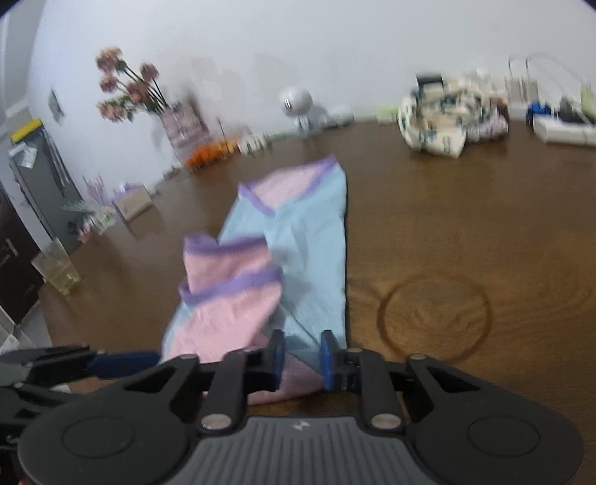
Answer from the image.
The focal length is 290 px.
<question>Which is farther from the spot the photo was taken from, the spot at 422,127 or the spot at 334,117?</question>
<answer>The spot at 334,117.</answer>
<question>Which one is closer up, the spot at 424,112 or the spot at 106,75?</question>
<answer>The spot at 424,112.</answer>
<question>The spot at 301,382 — depth in cm? Round it.</question>
<answer>Roughly 14 cm.</answer>
<question>Tell me the distance from the viewpoint to the spot at 270,68. (in cm) Round it.</question>
<answer>Roughly 74 cm.</answer>
<question>How far does the spot at 365,153 lie from the point of view of this shot in cm? Round it.</question>
<answer>Roughly 46 cm.</answer>
<question>Q: distance between the spot at 334,117 and the spot at 422,127 in cm? Round it.</question>
<answer>Roughly 38 cm.</answer>
